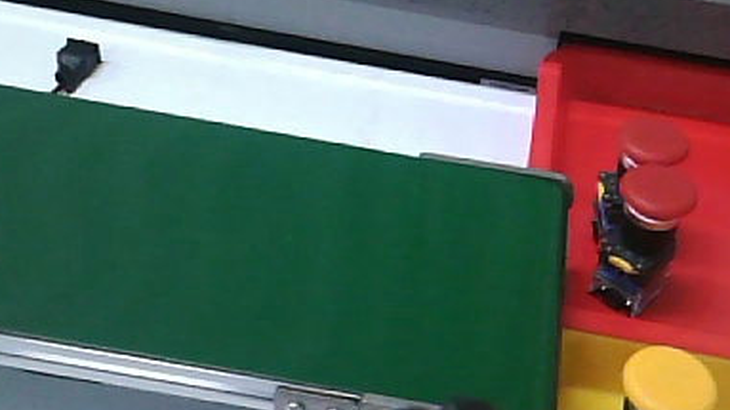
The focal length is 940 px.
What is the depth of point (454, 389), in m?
0.371
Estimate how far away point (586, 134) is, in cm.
61.5
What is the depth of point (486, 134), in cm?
61.6
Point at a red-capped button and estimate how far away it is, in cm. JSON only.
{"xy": [654, 140], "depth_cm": 49.3}
